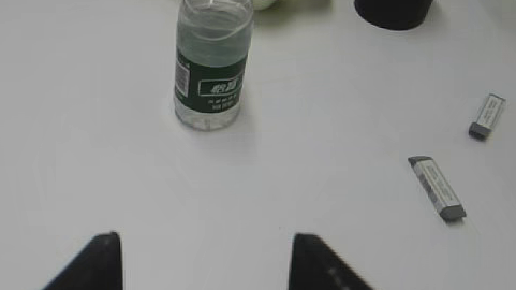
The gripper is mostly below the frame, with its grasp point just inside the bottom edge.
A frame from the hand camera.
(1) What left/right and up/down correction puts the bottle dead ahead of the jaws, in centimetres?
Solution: 1.2cm right, 1.9cm up
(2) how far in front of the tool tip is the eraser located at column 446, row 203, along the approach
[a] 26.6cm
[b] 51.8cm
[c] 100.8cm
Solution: a
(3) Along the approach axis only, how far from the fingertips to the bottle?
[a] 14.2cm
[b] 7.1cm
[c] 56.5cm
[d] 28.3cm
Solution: d
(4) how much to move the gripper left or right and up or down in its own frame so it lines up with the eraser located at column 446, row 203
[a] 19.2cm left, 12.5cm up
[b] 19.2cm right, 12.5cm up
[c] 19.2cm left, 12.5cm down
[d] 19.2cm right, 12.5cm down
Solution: d
